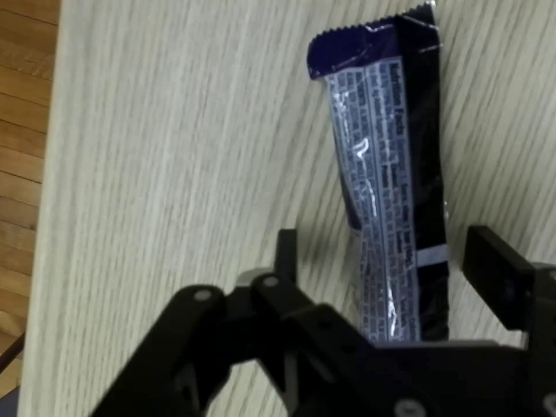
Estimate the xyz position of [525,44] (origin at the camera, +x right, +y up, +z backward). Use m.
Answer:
(0.087, 0.058, -0.144)

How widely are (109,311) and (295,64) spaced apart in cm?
13.5

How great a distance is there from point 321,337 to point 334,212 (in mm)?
86

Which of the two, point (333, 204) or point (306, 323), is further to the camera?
point (333, 204)

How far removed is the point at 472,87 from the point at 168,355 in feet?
0.44

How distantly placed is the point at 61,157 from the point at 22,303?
1108 mm

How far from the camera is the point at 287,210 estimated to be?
172 mm

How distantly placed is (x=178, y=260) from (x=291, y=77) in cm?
9.0

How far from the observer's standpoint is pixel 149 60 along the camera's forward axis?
0.17 m

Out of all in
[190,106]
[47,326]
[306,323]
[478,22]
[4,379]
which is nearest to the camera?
[306,323]

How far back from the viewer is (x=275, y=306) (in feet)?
0.35

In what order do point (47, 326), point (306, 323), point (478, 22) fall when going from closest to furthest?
point (306, 323) < point (478, 22) < point (47, 326)

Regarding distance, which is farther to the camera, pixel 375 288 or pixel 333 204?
pixel 333 204

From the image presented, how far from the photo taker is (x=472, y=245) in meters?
0.15

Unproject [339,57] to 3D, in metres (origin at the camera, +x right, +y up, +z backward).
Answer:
(0.021, 0.051, -0.141)

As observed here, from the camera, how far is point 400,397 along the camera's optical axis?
0.07 m

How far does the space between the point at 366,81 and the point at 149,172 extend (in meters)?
0.10

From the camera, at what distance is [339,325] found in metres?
0.09

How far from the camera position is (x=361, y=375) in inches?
3.00

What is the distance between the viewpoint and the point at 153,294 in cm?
19.0

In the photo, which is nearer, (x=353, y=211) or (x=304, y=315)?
(x=304, y=315)

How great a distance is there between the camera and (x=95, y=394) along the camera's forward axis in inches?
8.16

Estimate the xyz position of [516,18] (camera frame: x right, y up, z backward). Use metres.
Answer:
(0.084, 0.067, -0.143)
